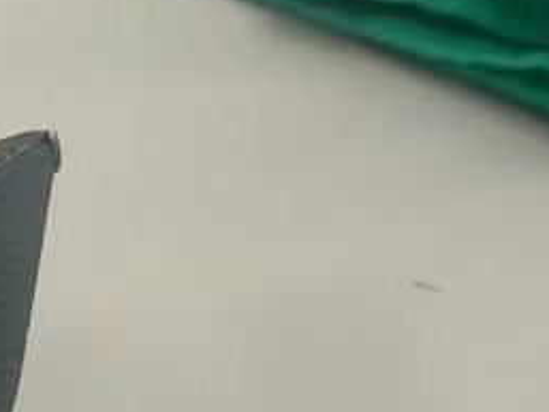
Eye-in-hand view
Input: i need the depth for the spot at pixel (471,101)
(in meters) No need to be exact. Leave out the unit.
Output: 0.23
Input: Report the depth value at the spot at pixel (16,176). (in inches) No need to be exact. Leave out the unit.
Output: 3
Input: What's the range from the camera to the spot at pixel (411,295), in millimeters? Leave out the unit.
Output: 175
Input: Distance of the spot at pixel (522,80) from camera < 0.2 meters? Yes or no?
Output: no
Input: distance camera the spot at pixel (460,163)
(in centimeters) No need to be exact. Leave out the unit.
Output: 21
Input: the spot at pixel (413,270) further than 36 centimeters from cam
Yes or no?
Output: no
